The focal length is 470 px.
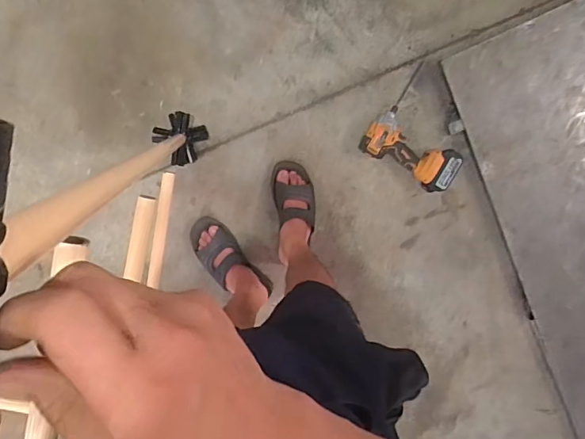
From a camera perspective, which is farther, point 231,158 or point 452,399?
point 452,399

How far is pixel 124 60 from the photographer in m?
1.224

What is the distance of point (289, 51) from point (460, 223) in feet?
2.302

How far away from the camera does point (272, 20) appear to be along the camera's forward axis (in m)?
1.277

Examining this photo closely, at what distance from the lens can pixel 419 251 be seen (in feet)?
4.518

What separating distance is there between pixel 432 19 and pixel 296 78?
46.3 centimetres

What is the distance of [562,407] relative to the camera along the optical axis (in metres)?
1.525

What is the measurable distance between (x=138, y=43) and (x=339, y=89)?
0.555m

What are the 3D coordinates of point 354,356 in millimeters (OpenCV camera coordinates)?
(75, 166, 565)

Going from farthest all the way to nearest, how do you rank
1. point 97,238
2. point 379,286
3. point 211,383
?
point 379,286 > point 97,238 > point 211,383

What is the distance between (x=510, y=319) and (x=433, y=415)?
38.2 centimetres

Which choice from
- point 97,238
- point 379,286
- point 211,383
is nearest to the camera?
point 211,383

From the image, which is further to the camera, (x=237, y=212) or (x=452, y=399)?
(x=452, y=399)

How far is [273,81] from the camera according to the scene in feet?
4.193

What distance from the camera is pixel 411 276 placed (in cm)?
137.2

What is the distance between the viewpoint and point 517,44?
57.44 inches

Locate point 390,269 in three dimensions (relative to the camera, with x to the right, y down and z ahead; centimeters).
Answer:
(28.8, 14.8, 137.1)

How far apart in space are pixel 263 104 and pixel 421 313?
2.497 ft

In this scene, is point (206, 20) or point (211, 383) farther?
point (206, 20)

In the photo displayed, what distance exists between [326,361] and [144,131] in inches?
35.21

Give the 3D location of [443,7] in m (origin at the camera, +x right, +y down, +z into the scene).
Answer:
(0.450, -0.631, 1.390)

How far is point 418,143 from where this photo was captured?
4.421ft

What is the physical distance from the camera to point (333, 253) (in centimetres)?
134.1
